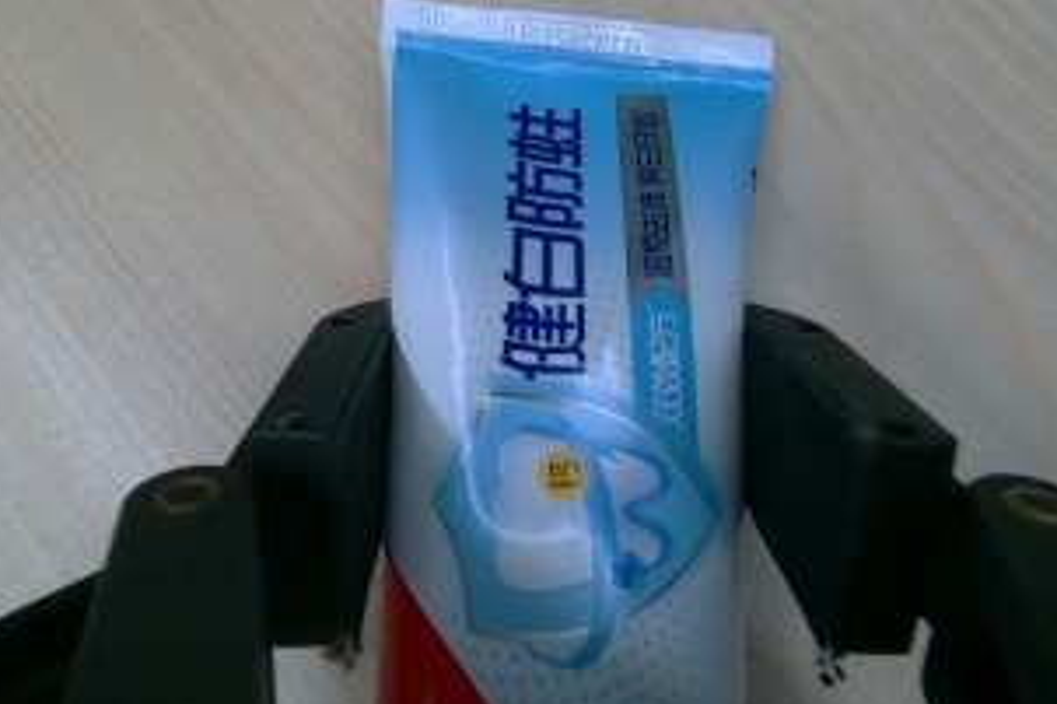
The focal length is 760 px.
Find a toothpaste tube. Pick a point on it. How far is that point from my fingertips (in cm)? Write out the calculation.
Where the fingertips would meet: at (548, 362), depth ≈ 11.2 cm
Toothpaste tube: at (579, 120), depth ≈ 10.9 cm
Ahead = object depth - fingertip depth = 10.9 - 11.2 = -0.3 cm
Right of the fingertips ≈ 0.4 cm
Down from the fingertips ≈ -3.5 cm
Distance = √(ahead² + right² + down²) = √((-0.3)² + 0.4² + (-3.5)²) = 3.5 cm
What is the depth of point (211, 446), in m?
0.11
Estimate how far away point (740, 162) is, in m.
0.11
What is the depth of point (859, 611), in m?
0.07
